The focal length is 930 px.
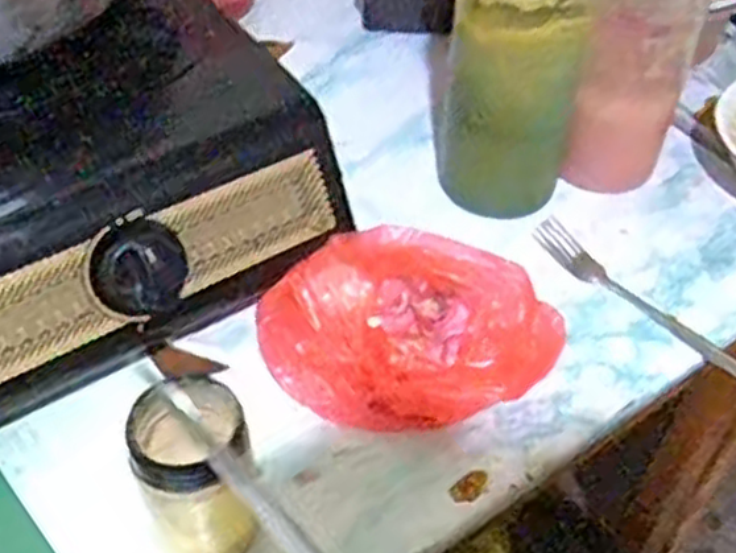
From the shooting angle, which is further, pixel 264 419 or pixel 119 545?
pixel 264 419

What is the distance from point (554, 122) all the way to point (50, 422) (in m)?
0.39

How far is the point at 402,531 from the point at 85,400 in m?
0.20

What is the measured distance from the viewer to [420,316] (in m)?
0.60

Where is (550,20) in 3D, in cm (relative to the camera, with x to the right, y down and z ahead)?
(10.9, -15.3, 54.8)

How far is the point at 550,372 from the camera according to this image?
566mm

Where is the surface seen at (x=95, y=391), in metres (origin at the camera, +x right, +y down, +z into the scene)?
(-0.161, 0.068, 0.562)

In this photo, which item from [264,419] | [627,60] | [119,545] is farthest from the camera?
[627,60]

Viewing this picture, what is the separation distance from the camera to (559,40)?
56.9 centimetres

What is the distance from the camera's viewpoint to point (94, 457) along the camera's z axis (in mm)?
528

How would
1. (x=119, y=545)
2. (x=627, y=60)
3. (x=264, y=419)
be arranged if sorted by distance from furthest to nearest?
1. (x=627, y=60)
2. (x=264, y=419)
3. (x=119, y=545)

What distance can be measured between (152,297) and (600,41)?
33.0cm

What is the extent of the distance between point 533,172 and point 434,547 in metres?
0.31

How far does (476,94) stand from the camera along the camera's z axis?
625 mm

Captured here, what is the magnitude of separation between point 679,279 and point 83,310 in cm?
39.2

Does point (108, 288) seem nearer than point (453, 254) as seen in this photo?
Yes

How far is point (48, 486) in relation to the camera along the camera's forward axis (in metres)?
0.52

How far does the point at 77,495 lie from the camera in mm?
512

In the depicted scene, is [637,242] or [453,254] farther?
[637,242]

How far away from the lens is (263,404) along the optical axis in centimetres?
55.6

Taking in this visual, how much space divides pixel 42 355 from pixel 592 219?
0.38 meters

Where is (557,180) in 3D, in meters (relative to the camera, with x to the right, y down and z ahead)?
(0.144, -0.073, 0.697)

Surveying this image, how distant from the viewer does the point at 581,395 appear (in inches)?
22.10
